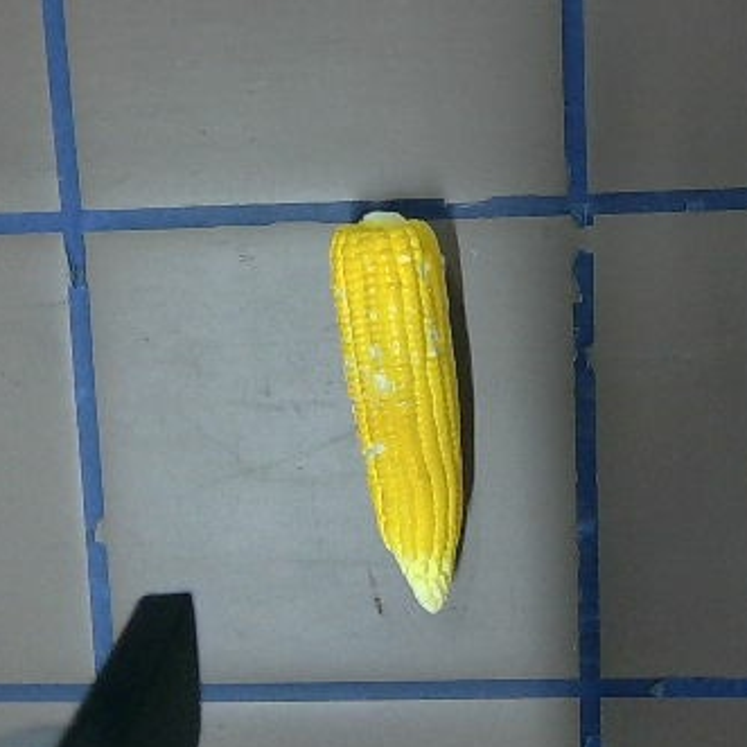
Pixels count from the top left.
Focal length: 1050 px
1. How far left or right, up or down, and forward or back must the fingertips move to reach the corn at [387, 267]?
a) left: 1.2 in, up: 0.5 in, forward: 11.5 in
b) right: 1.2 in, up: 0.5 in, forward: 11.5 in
a
